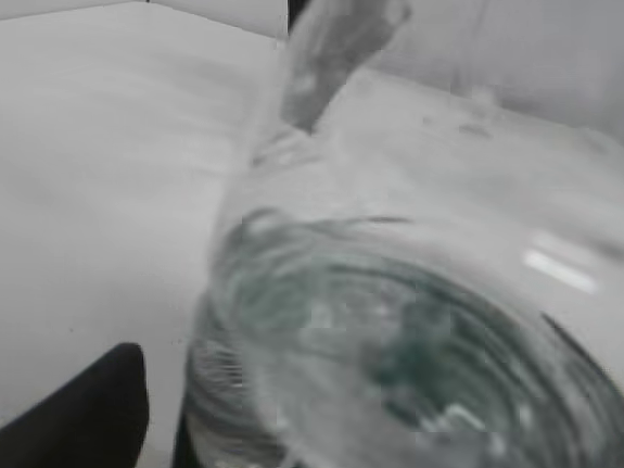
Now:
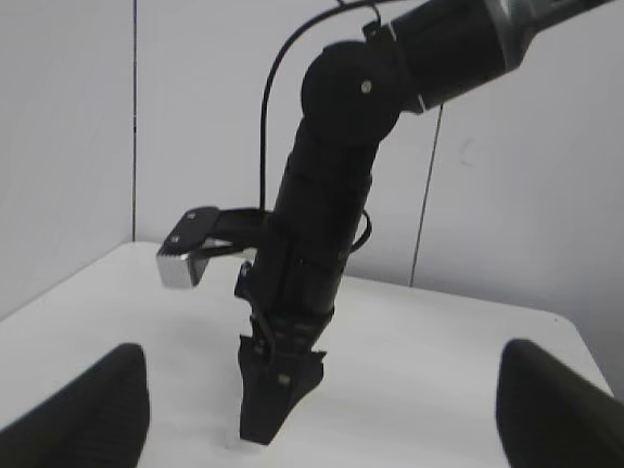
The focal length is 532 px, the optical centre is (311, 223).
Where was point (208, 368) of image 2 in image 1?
[228, 99]
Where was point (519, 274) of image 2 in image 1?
[578, 88]
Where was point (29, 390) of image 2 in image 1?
[17, 74]
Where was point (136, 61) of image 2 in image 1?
out of view
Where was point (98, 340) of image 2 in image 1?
[100, 58]
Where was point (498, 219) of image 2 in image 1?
[571, 17]
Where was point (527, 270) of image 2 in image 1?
[589, 85]
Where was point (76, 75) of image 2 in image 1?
out of view
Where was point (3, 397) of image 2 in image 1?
out of view
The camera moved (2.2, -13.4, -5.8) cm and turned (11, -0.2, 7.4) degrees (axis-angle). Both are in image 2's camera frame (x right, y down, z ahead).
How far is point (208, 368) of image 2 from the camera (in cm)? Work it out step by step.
In image 1: (228, 99)
Lens distortion: small
Corrected for the turn = (228, 99) rotated by (-11, 0.2, -7.4) degrees = (223, 214)
Shift in y = 214 − 368 = -154 px
Pixels from centre = 214 − 223 = -9 px
Depth = (focal length × move down − pixels from centre × move ahead) / shift = (532 × (-13.4) − (-9) × (-5.8)) / (-154) = (-7128.8 − 52.2) / (-154) = -7181 / (-154) = 46.6 cm
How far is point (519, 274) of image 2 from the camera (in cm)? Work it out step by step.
In image 1: (578, 88)
Lens distortion: small
Corrected for the turn = (578, 88) rotated by (-11, 0.2, -7.4) degrees = (558, 161)
Shift in y = 161 − 274 = -113 px
Pixels from centre = 161 − 223 = -62 px
Depth = (focal length × move down − pixels from centre × move ahead) / shift = (532 × (-13.4) − (-62) × (-5.8)) / (-113) = (-7128.8 − 359.6) / (-113) = -7488.4 / (-113) = 66.3 cm
